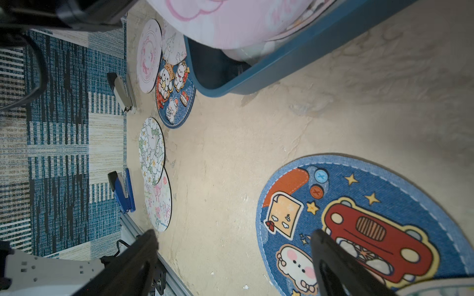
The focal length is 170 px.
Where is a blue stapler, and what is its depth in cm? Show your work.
Location: (124, 195)
Edges: (118, 172), (125, 212)
Apparent size = sqrt((125 - 118)^2 + (212 - 172)^2) = 41 px
Actual size: about 13.7 cm
Depth = focal length * actual size / apparent size = 170 * 13.7 / 41 = 56.8 cm
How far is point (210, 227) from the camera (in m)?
0.30
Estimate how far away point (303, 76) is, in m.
0.19
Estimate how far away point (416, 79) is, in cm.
12.8
